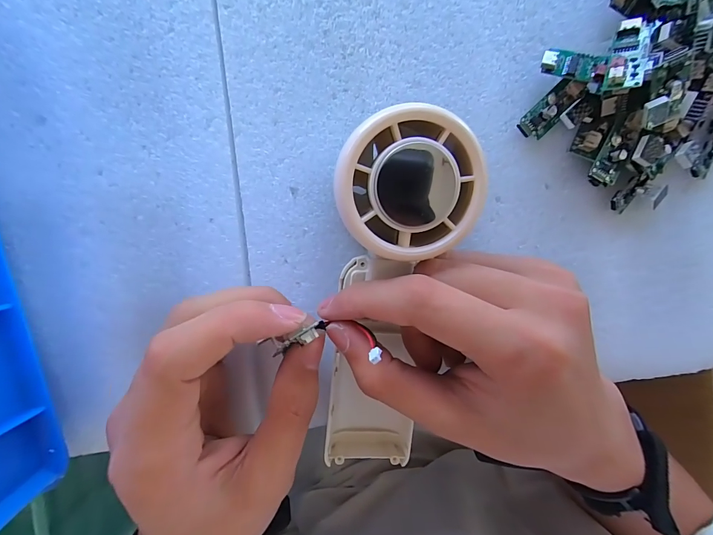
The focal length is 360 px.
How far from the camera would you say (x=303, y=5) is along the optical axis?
0.17 meters

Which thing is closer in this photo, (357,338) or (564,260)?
(357,338)

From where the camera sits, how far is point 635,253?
0.641 feet

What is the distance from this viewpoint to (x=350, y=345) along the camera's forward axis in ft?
0.48

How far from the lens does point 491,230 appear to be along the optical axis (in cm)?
18.7

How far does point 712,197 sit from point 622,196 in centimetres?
6.3

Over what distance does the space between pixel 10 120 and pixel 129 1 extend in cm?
7.8

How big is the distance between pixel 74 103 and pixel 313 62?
0.371 ft

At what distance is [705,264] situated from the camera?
0.20m

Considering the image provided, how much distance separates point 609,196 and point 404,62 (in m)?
0.13

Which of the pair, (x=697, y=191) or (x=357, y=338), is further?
(x=697, y=191)

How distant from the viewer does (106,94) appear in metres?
0.17

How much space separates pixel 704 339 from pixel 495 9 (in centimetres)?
21.7

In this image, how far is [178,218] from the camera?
6.88 inches

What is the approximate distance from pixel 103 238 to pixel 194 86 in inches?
3.34

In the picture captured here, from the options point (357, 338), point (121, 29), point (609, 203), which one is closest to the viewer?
point (357, 338)

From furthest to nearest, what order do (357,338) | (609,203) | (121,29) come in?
(609,203)
(121,29)
(357,338)

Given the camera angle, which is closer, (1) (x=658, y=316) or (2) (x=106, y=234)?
(2) (x=106, y=234)

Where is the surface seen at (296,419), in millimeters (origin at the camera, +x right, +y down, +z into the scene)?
(-23, 59, 139)

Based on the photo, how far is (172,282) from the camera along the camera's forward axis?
0.18 meters

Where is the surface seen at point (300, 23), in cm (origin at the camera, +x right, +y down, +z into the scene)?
(-2.7, -11.6, 17.2)

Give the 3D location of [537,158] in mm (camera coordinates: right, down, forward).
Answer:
(93, -56, 185)

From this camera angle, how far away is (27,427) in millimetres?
166
